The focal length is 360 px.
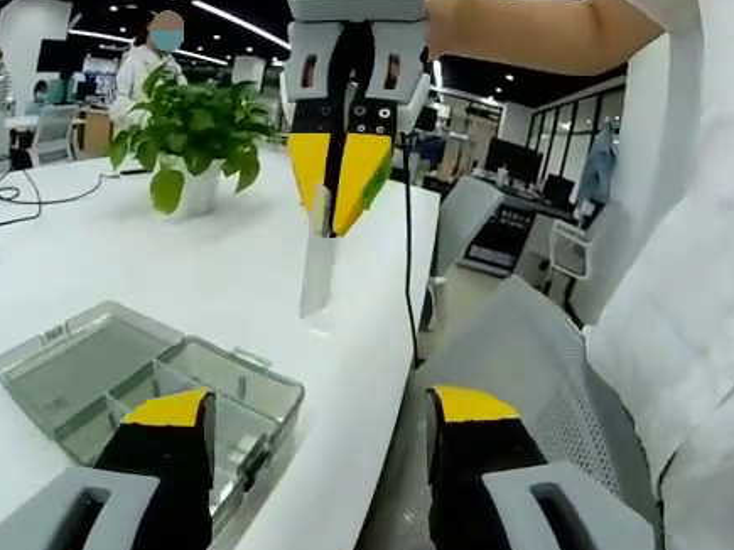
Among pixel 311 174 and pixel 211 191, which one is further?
pixel 211 191

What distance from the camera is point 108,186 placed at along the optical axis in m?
0.726

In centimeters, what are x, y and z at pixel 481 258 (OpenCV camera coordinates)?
(104.1, -12.7, 310.1)

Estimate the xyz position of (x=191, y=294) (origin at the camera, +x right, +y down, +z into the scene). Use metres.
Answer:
(-0.229, 0.030, 0.427)

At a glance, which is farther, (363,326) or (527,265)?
(527,265)

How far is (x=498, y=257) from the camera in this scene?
3.051m

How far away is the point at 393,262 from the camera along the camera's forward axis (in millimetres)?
722

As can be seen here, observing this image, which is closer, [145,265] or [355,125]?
[355,125]

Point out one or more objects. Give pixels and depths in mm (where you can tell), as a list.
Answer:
- potted plant (189, 137): 583 mm
- clear divider (318, 275)

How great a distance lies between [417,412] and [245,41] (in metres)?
6.144

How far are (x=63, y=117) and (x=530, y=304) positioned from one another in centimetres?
331.5

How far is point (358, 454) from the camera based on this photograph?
10.91 inches

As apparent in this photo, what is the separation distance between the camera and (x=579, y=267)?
7.384ft

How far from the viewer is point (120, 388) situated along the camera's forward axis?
209 millimetres

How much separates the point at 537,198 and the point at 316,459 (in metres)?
3.277

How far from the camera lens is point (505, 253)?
301.6 centimetres

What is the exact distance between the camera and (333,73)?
0.553 feet

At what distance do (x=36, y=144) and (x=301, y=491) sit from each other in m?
3.003
